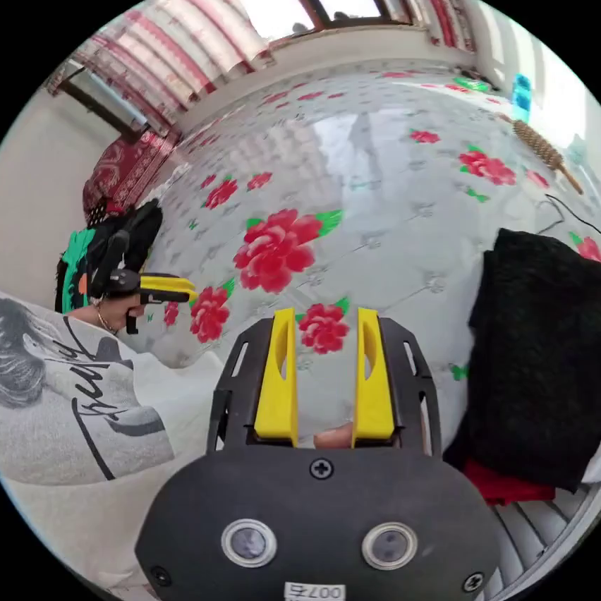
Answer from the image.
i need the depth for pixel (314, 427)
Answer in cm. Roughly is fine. 26 cm
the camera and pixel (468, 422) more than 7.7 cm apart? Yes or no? Yes
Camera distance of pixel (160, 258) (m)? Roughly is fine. 0.66 m
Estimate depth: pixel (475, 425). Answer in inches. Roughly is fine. 6 in
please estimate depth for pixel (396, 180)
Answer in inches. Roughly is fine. 14 in
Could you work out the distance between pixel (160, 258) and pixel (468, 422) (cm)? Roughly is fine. 97 cm
